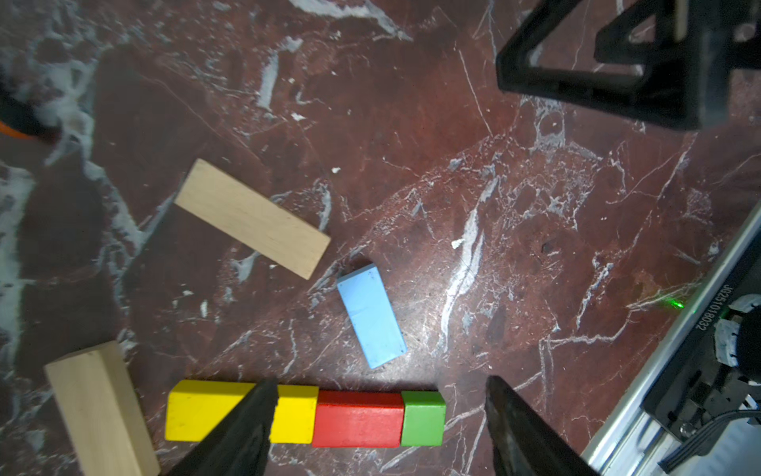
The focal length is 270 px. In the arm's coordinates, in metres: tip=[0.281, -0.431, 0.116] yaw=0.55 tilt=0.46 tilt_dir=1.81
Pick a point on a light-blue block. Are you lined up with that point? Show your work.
Light-blue block: at (360, 286)
Where the gripper would land: (361, 313)
Gap right in the image ≈ 0.000 m
Gap up in the image ≈ 0.017 m
Image right, in the arm's axes = (cos(yaw), sin(yaw)) = (cos(0.55), sin(0.55)) = (0.853, 0.523)
Image up, in the arm's axes = (-sin(yaw), cos(yaw)) = (-0.523, 0.853)
Move = gap right × image right + gap up × image up = 0.000 × (0.853, 0.523) + 0.017 × (-0.523, 0.853) = (-0.009, 0.015) m
Target = tip + move = (0.281, -0.431) + (-0.009, 0.015) = (0.272, -0.416) m
Distance to move = √((-0.009)² + 0.015²) = 0.017 m
Lined up (within 0.02 m)? 0.017 < 0.02, so yes
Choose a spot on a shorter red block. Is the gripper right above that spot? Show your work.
Shorter red block: at (358, 419)
Where the gripper would land: (361, 313)
Gap right in the image ≈ -0.002 m
Gap up in the image ≈ -0.069 m
Image right, in the arm's axes = (cos(yaw), sin(yaw)) = (cos(0.55), sin(0.55)) = (0.853, 0.523)
Image up, in the arm's axes = (-sin(yaw), cos(yaw)) = (-0.523, 0.853)
Move = gap right × image right + gap up × image up = -0.002 × (0.853, 0.523) + (-0.069) × (-0.523, 0.853) = (0.034, -0.060) m
Target = tip + move = (0.281, -0.431) + (0.034, -0.060) = (0.315, -0.491) m
Distance to move = √(0.034² + (-0.060)²) = 0.069 m
Lined up (within 0.02 m)? 0.069 ≥ 0.02, so no
